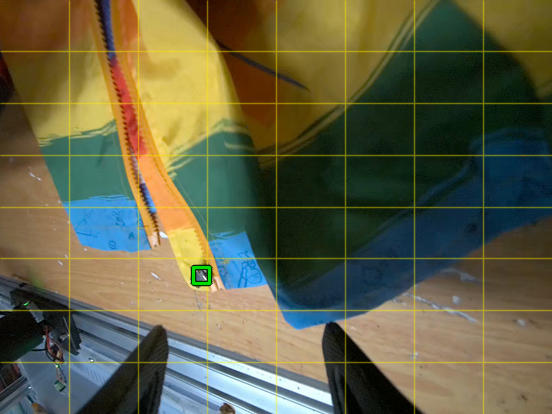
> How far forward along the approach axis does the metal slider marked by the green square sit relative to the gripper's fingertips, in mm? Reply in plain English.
Along where the gripper points, the separation between its tips and the metal slider marked by the green square is 73 millimetres.
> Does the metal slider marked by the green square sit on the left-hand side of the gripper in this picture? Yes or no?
yes
